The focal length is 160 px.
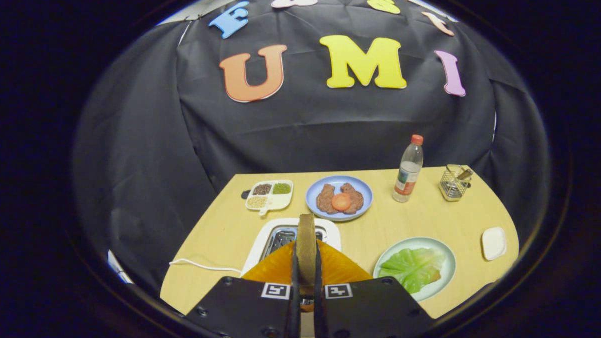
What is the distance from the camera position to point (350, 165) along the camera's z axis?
73.8 centimetres

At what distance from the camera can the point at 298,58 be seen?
1.705 ft

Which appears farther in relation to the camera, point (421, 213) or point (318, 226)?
point (421, 213)

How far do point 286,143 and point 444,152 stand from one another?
0.847 metres

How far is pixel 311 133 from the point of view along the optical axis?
68.7cm

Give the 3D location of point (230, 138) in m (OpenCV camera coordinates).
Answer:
(-0.333, -0.167, 0.704)

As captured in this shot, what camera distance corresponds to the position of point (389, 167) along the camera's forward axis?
710 mm

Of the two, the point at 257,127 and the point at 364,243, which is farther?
the point at 257,127

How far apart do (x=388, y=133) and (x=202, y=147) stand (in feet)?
2.968

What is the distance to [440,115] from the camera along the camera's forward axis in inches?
20.24

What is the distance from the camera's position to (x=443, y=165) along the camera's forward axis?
0.642 meters

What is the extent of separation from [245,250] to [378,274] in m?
0.326

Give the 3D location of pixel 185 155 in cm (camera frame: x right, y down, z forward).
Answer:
(-56.9, -7.9, 63.9)

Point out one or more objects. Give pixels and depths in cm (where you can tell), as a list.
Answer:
- wire basket [453, 182]
- small white dish [494, 243]
- leafy greens [416, 267]: 20.0 cm
- bottle [409, 171]: 36.7 cm
- white cord [200, 265]
- toaster [266, 243]: 20.1 cm

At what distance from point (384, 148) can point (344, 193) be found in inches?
14.14

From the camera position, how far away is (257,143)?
0.724 m

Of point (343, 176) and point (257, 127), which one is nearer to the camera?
point (343, 176)

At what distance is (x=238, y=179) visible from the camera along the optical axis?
0.692 m
